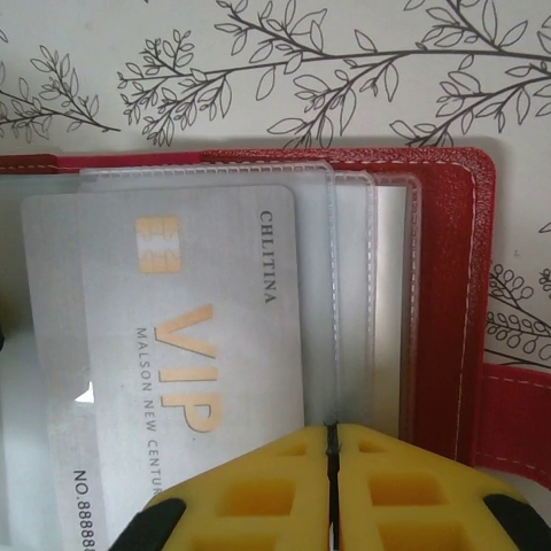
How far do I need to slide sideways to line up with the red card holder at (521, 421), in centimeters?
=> 3.7 to the right
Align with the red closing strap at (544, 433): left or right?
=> right
